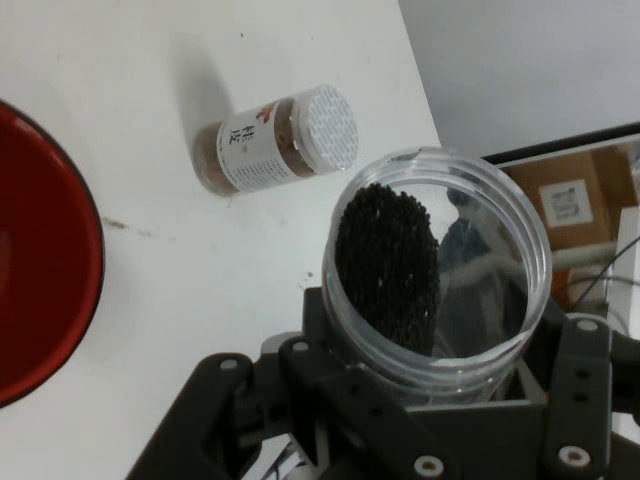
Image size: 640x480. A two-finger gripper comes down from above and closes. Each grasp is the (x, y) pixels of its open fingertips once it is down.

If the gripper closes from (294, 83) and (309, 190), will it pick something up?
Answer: Yes

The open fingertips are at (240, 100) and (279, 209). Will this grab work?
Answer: No

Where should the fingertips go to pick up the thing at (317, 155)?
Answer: [[284, 81], [316, 191]]

